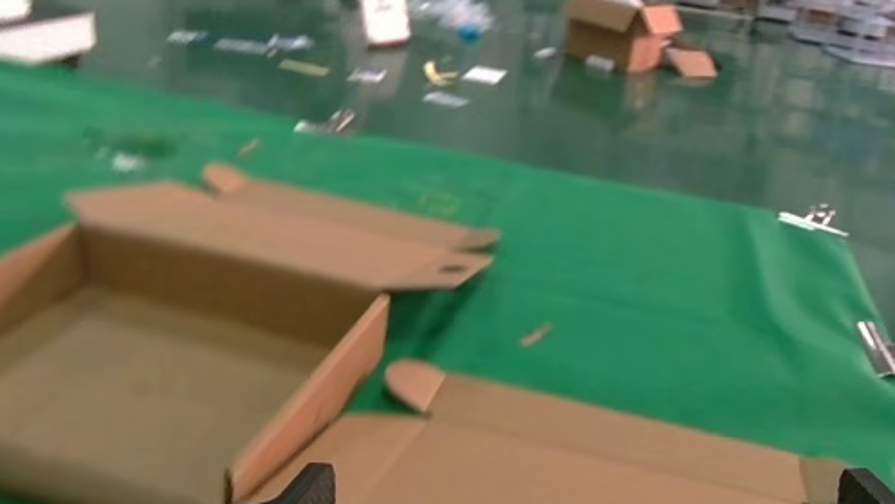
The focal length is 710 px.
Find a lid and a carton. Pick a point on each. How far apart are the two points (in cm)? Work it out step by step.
Lid: pixel (177, 214), depth ≈ 58.5 cm
Carton: pixel (610, 31), depth ≈ 452.0 cm
Gap across the image ≈ 122.3 cm
Depth gap = 452.0 - 58.5 = 393.5 cm
Total distance = √(gap across the image² + depth gap²) = √(122.3² + 393.5²) = 412.1 cm
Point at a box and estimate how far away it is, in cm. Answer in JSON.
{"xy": [502, 497], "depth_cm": 39.6}
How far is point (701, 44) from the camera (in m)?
5.57
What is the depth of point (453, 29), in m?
4.98
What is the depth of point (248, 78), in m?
3.51
